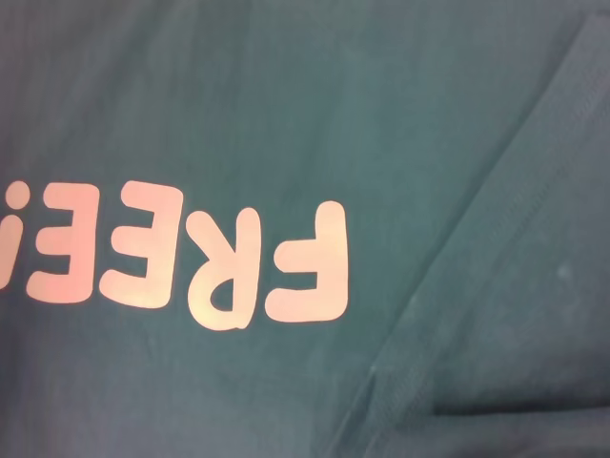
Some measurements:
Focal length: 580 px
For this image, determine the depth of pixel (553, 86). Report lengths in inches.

About 8.5 in.

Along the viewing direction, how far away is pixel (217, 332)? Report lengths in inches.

About 9.6 in.

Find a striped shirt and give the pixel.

Not in this picture.

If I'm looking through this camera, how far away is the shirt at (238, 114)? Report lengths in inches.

About 10.0 in.

